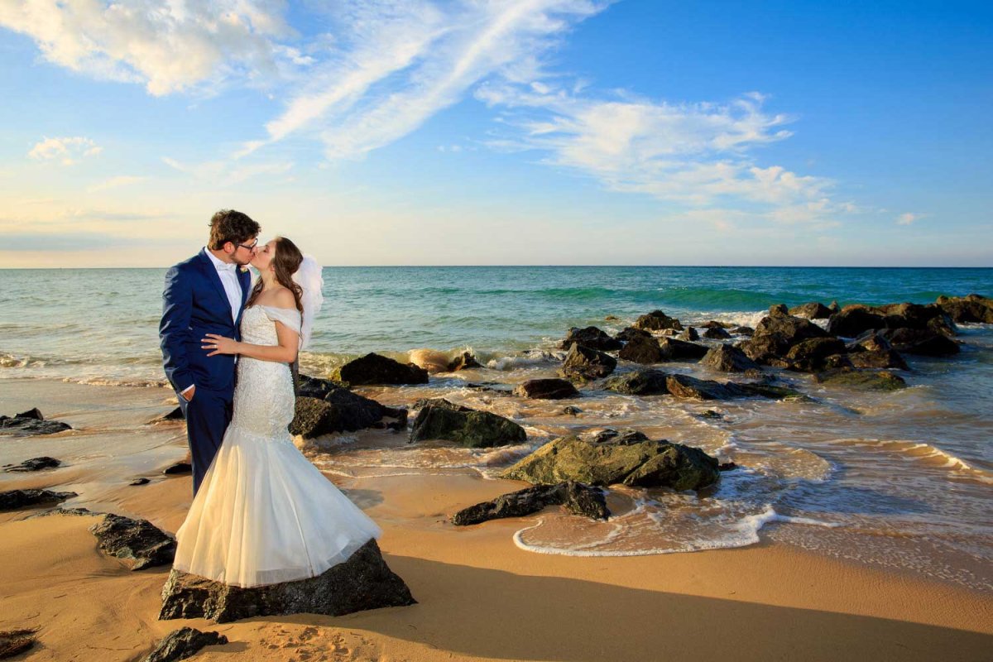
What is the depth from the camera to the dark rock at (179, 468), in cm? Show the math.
Opposite edges: (162, 471), (192, 468)
Physical size parallel to the image plane ≈ 35.3 cm
Size in the image = √((192 − 162)² + (471 − 468)²) = 30 px
Focal length ≈ 620 px
Distance from the camera = focal length × physical size ÷ size in the image = 620 × 35.3 ÷ 30 = 729.5 cm
